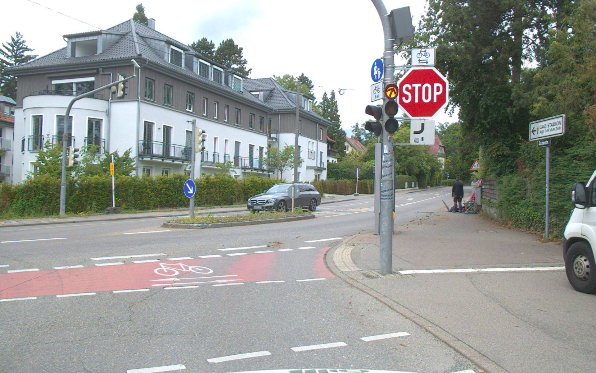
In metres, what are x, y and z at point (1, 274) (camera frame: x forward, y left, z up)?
(8.31, 5.00, -1.43)

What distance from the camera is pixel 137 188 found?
2827 cm

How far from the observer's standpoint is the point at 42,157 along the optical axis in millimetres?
30097

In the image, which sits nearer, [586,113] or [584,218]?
[584,218]

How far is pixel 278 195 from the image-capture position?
24.5 metres

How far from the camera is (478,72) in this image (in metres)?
19.4

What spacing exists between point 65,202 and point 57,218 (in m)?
0.82

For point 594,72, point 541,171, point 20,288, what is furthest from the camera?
point 541,171

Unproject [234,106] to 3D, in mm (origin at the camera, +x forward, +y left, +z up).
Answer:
(47487, 6503, 6981)

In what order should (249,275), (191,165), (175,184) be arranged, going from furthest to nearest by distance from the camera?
(191,165) → (175,184) → (249,275)

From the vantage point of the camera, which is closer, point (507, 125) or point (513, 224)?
point (513, 224)

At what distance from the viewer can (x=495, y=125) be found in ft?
64.4

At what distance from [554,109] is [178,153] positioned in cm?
3044

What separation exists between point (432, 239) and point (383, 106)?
5.71 metres

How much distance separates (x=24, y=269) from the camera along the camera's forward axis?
8796 millimetres

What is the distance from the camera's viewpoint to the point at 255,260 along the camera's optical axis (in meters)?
10.3

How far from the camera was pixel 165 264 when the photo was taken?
9.43 m

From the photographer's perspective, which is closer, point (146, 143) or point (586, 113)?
point (586, 113)

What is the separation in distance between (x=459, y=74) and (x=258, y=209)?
32.2 ft

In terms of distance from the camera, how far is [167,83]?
3817cm

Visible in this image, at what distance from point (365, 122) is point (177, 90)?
32753 millimetres

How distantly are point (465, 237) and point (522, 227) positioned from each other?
11.5 feet

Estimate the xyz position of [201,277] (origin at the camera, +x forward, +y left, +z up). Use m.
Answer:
(8.26, 1.67, -1.47)
